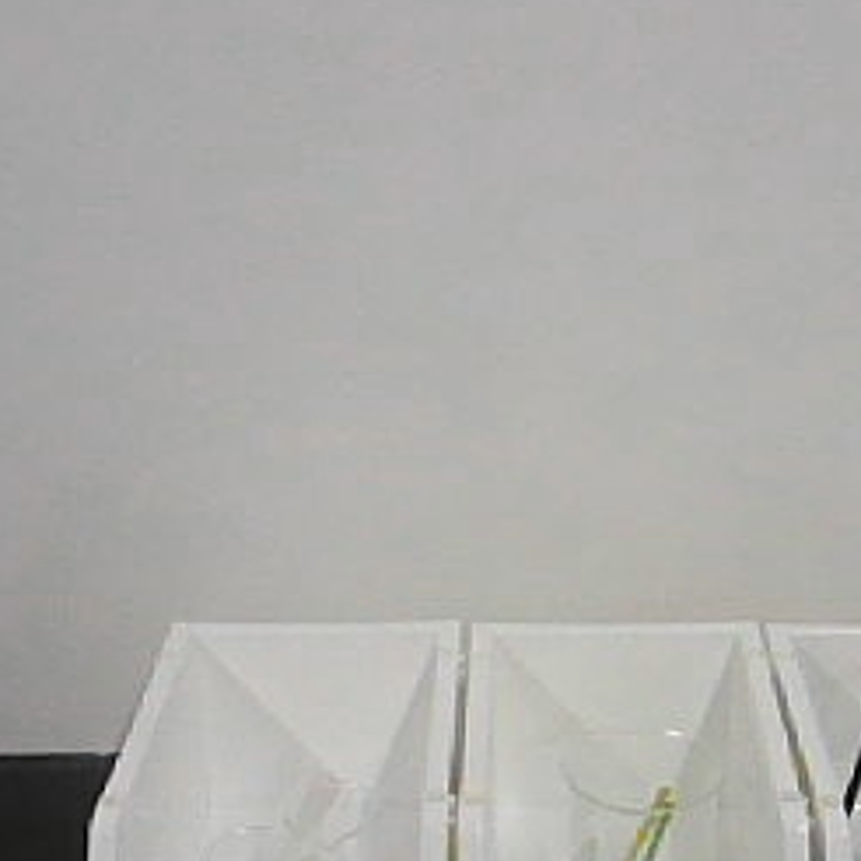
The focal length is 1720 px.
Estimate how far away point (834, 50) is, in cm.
85.9
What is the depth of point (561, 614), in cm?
98.2
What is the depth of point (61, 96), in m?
0.862
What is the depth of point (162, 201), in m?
0.881
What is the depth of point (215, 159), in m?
0.875
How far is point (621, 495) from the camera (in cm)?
95.5
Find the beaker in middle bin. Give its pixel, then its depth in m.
(624, 813), 0.937 m
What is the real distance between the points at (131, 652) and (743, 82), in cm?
46.2
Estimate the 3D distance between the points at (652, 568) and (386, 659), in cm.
16.2
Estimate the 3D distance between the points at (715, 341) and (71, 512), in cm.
36.5
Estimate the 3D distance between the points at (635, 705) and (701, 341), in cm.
19.8
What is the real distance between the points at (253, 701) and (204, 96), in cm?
31.3
